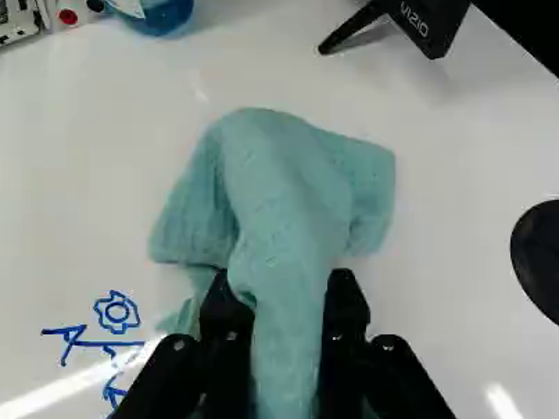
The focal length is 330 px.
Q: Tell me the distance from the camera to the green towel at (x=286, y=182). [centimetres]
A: About 13.6 centimetres.
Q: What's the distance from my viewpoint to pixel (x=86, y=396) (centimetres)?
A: Pixel (x=86, y=396) sits about 19.0 centimetres away.
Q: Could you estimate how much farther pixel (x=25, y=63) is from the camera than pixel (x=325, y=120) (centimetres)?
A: My estimate is 4.8 centimetres.
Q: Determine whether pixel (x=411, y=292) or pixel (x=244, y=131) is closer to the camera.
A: The closer one is pixel (x=244, y=131).
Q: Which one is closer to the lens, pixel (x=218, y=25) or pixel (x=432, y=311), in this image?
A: Pixel (x=432, y=311) is in front.
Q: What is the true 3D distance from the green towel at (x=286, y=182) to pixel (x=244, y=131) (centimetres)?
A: approx 3.2 centimetres
